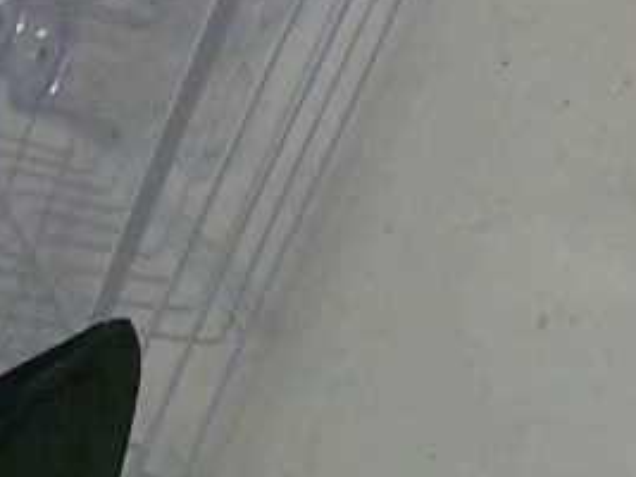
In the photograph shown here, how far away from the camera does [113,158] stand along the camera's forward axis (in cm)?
66.2

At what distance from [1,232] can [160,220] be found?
0.260 metres

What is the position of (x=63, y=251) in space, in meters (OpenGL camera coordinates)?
(-0.183, -0.009, -0.702)

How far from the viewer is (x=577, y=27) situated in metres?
0.364

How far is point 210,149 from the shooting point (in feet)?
1.857

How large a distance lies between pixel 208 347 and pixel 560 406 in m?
0.243

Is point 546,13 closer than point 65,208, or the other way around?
point 546,13

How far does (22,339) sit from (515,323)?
1.553ft

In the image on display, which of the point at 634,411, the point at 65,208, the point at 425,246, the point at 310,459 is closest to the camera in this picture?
the point at 634,411

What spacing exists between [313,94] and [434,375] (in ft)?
0.568

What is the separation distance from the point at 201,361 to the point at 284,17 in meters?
0.198

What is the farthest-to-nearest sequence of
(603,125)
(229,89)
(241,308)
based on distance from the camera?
(229,89), (241,308), (603,125)

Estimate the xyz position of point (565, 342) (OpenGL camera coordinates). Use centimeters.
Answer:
(9.4, -3.9, -34.9)

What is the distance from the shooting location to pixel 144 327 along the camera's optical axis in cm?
59.5

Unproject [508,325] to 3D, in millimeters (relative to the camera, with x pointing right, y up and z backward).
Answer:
(76, -35, -371)

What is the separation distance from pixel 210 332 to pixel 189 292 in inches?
1.37

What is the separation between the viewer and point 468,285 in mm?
392

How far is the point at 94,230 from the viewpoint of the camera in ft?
2.195

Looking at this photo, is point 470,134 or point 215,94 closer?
point 470,134

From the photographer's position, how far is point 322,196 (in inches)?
18.78

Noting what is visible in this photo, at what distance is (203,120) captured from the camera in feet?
1.894

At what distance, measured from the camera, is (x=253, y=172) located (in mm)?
527

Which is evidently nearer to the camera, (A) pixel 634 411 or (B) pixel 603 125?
(A) pixel 634 411
